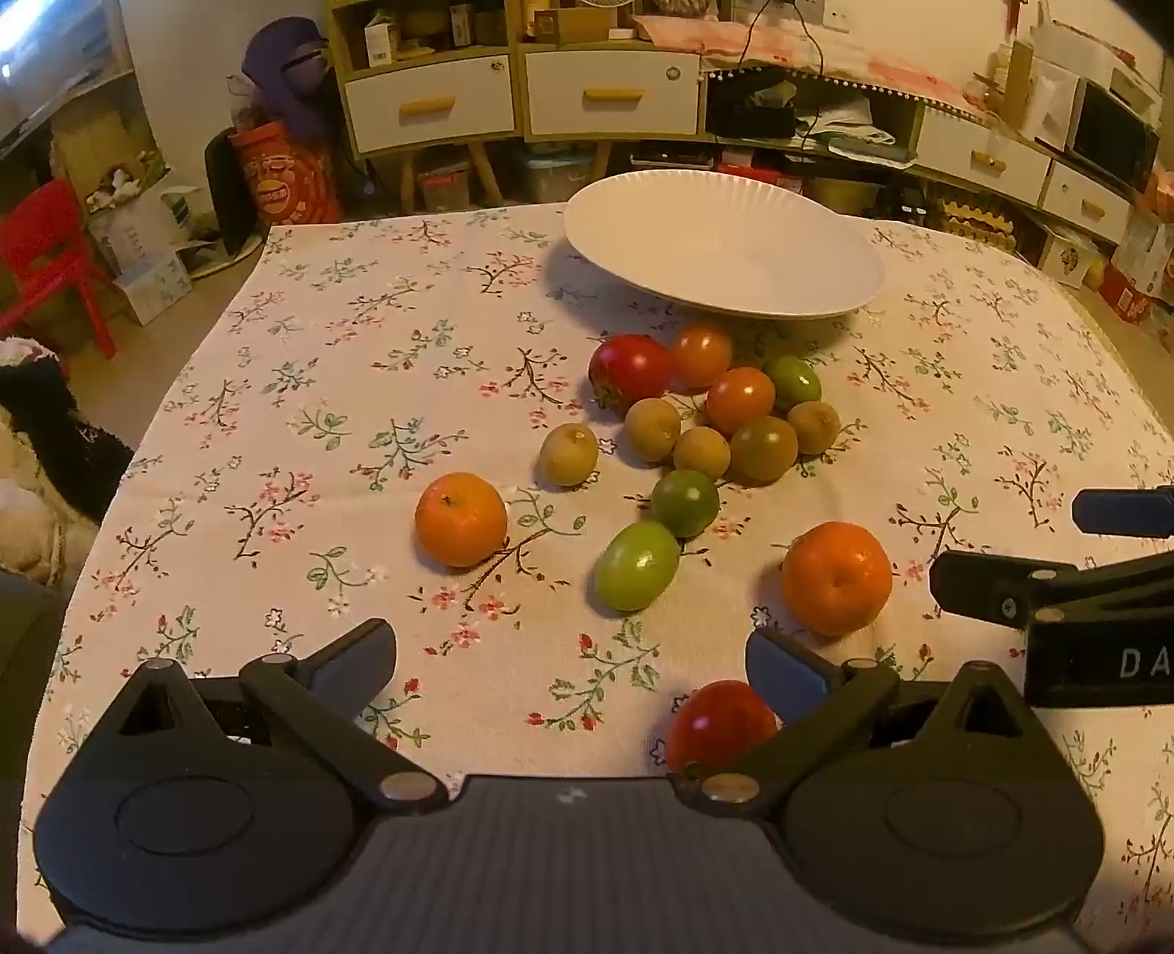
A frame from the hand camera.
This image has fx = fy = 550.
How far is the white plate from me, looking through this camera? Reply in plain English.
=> Roughly 35.2cm from the viewpoint.
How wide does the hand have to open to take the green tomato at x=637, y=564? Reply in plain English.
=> Probably around 3.5cm.
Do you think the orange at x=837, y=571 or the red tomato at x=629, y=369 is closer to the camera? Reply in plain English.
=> Pretty sure it's the orange.
